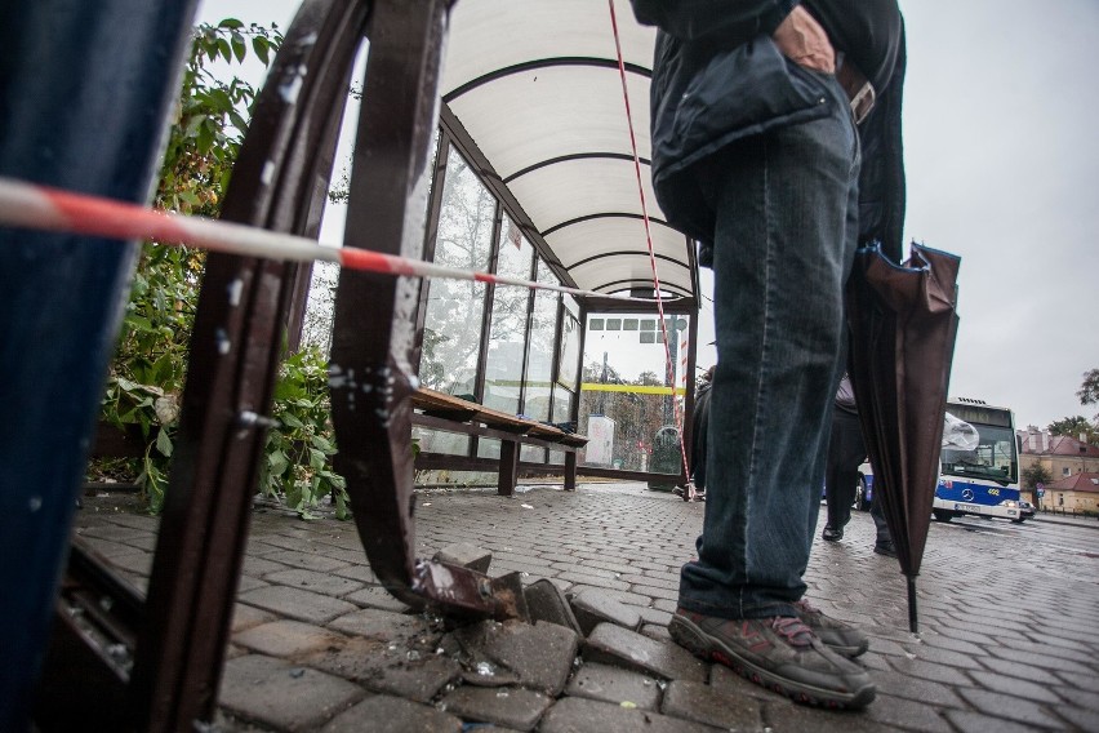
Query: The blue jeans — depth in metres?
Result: 1.033
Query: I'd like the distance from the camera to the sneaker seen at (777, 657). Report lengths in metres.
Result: 0.952
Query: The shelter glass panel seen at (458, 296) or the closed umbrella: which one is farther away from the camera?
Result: shelter glass panel
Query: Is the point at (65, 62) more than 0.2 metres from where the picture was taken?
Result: Yes.
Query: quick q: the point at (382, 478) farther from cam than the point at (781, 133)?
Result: No.
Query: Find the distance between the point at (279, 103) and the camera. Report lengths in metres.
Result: 0.556
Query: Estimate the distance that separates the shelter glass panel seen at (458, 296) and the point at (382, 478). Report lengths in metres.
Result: 3.401
